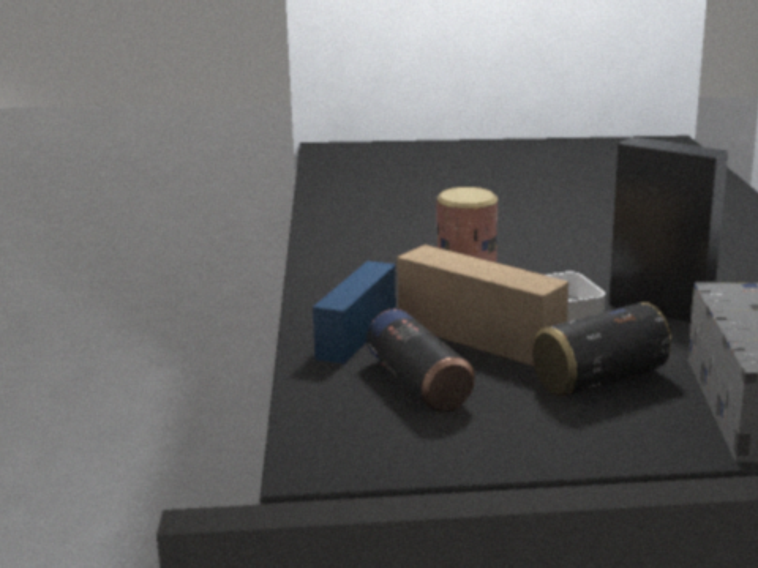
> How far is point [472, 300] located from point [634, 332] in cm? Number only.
17
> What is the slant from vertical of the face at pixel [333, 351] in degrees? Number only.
0
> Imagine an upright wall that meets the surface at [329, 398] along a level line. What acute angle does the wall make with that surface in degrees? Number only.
90
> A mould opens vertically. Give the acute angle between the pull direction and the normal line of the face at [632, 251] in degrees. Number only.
90
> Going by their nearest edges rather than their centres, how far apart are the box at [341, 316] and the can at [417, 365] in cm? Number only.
2
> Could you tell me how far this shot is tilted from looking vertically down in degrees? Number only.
69
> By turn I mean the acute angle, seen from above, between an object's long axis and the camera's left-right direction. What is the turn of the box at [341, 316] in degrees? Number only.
68
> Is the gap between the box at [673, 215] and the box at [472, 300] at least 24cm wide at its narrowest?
no
